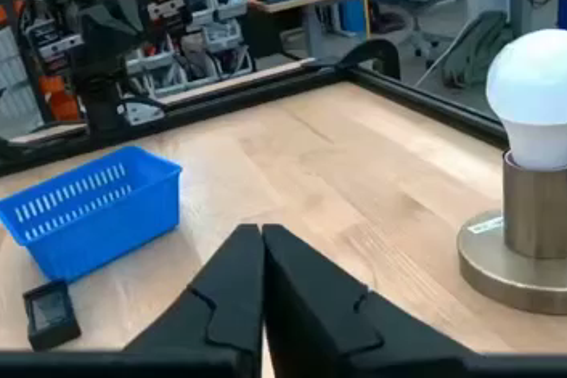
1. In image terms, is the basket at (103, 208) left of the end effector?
yep
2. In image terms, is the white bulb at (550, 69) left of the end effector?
nope
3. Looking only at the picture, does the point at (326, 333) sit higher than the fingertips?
Nope.
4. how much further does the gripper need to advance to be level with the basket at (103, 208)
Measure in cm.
That'd be 29.0 centimeters.
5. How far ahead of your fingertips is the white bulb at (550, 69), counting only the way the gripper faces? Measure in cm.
Still 17.3 centimeters.
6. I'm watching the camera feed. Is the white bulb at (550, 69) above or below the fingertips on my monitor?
In the picture, the white bulb at (550, 69) is above the fingertips.
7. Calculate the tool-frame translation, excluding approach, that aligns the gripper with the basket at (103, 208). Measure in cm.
You'd move 9.7 centimeters to the left and 13.6 centimeters down.
